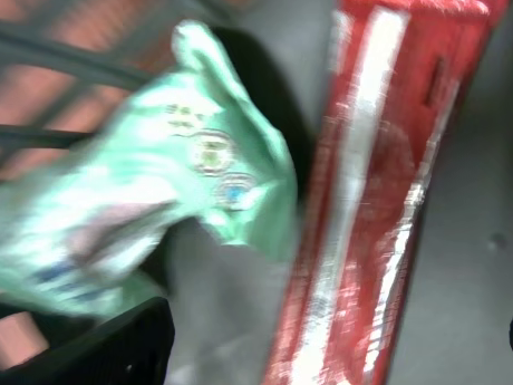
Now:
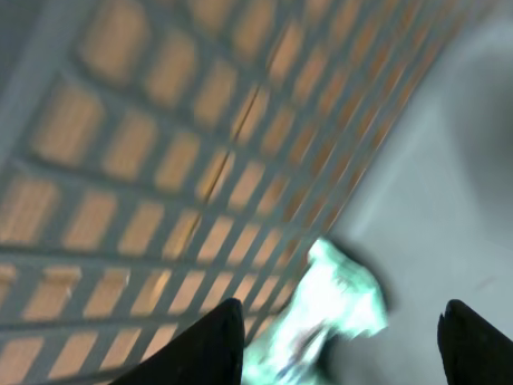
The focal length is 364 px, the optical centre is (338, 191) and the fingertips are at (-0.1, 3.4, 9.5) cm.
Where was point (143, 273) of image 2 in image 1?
out of view
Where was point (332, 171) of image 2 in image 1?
out of view
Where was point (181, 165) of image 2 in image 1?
out of view
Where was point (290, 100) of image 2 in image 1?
out of view
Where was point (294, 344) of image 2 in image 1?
[83, 233]
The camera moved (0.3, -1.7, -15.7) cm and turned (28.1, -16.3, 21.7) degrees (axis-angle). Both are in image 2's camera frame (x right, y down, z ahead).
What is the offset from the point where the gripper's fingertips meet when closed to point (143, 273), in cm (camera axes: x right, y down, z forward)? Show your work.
Match in image 1: out of view, so can't triangulate
Estimated depth ≈ 18.7 cm
Right of the camera ≈ -10.2 cm
Down from the camera ≈ 4.3 cm
Offset = (right, down, depth) − fingertips = (-10.2, 4.3, 18.7) − (-0.1, 3.4, 9.5) = (-10.1, 0.9, 9.2) cm
If I closed now, would that point be between the fingertips? no
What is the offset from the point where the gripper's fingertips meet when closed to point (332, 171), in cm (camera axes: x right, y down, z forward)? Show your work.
Match in image 1: out of view, so can't triangulate
Estimated depth ≈ 26.3 cm
Right of the camera = (x − centre x) × depth / focal length = (332 − 338) × 26.3 / 364 = -0.4 cm
Down from the camera = (y − centre y) × depth / focal length = (171 − 191) × 26.3 / 364 = -1.4 cm
Offset = (right, down, depth) − fingertips = (-0.4, -1.4, 26.3) − (-0.1, 3.4, 9.5) = (-0.3, -4.8, 16.8) cm
If I closed now, would that point be between the fingertips? no
